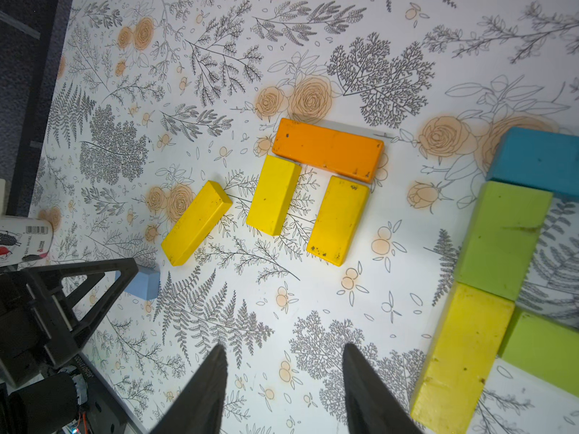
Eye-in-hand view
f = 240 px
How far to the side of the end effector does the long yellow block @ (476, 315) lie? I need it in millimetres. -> 116 millimetres right
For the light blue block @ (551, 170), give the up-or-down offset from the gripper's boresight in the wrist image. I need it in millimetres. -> 50 millimetres up
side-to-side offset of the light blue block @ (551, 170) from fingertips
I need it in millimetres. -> 147 millimetres right
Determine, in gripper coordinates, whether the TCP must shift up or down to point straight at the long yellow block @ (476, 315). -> down
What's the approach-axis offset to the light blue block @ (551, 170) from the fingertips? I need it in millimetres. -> 69 millimetres
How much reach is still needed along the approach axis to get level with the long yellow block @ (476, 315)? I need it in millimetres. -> 44 millimetres
